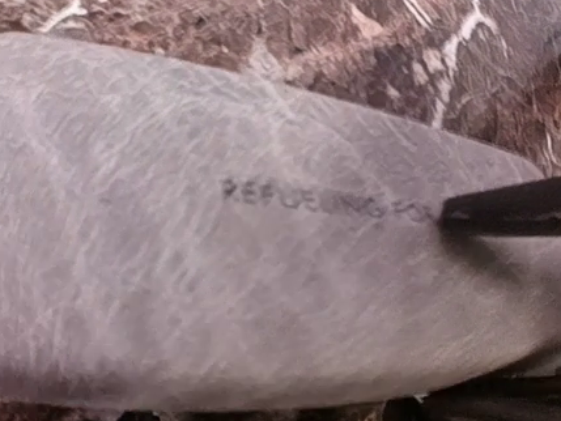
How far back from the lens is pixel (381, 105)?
Pixel (381, 105) sits about 153 millimetres away.
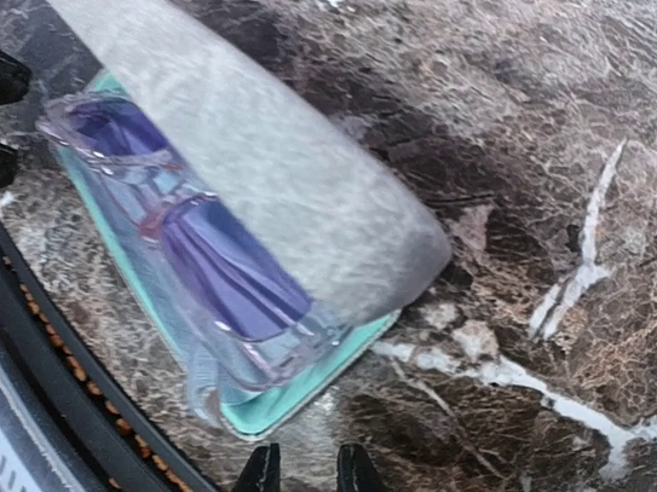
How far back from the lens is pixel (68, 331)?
Pixel (68, 331) sits about 159 millimetres away.
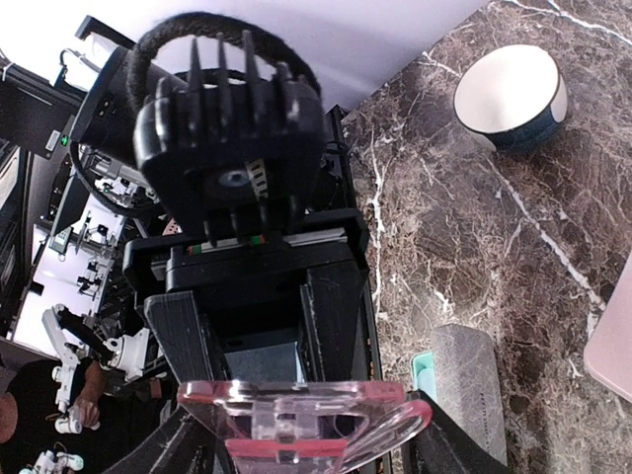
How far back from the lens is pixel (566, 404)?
Pixel (566, 404) sits about 176 millimetres away.
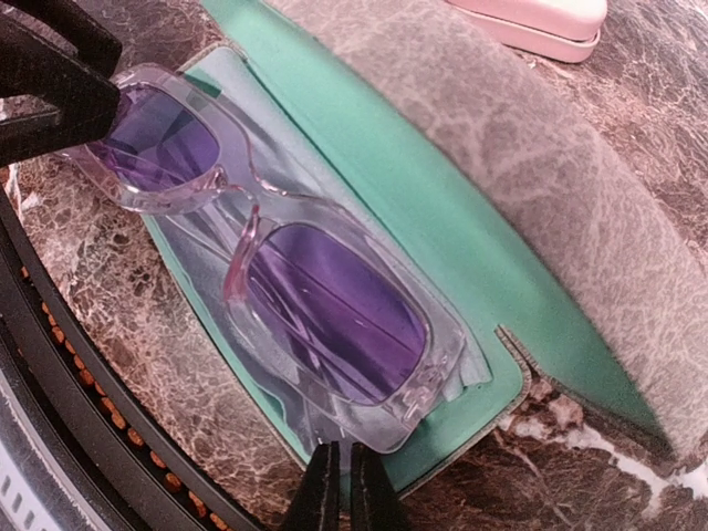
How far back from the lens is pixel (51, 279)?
Pixel (51, 279) sits about 133 millimetres away.
